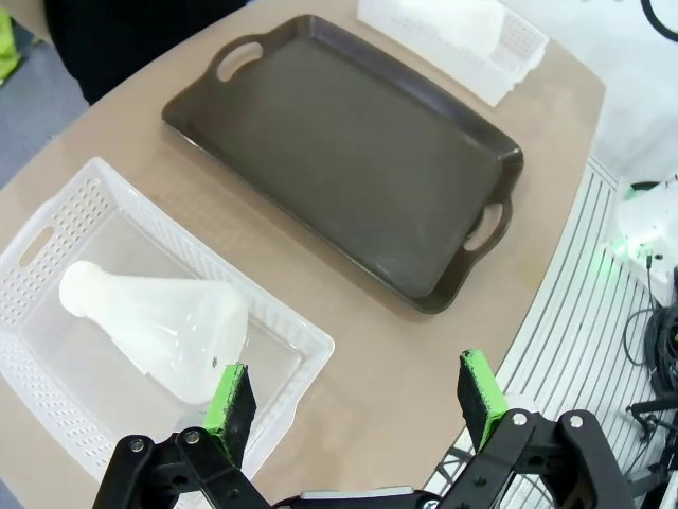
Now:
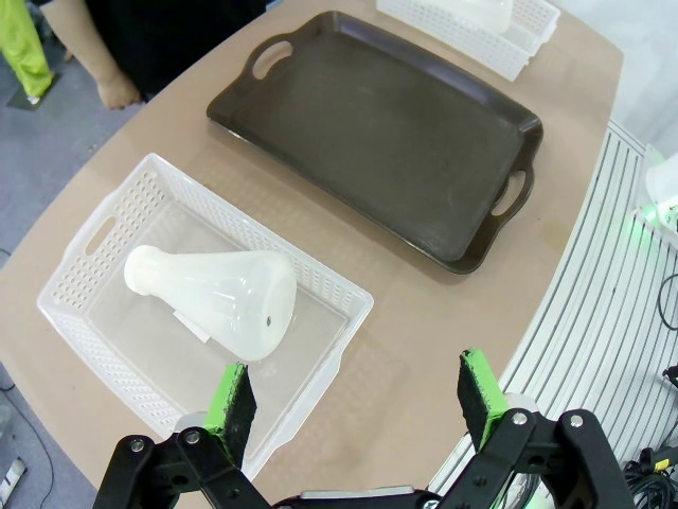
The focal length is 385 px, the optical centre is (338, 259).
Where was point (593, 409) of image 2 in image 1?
hidden
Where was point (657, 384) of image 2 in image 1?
[619, 419]
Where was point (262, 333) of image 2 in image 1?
[206, 374]
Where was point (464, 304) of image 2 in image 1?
[430, 345]
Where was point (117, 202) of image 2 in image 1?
[55, 209]
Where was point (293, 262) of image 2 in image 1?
[246, 294]
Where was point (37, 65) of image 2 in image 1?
[4, 45]
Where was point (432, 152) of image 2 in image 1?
[405, 176]
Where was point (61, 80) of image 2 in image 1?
[27, 63]
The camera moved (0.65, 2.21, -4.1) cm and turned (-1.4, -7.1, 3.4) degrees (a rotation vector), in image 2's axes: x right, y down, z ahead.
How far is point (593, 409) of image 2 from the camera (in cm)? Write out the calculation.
Match in image 1: hidden, so can't triangulate
Estimated depth ≈ 50.5 cm
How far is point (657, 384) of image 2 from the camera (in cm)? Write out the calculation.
Match in image 1: (619, 419)
Lens distortion: too large to triangulate
Estimated depth ≈ 51.2 cm
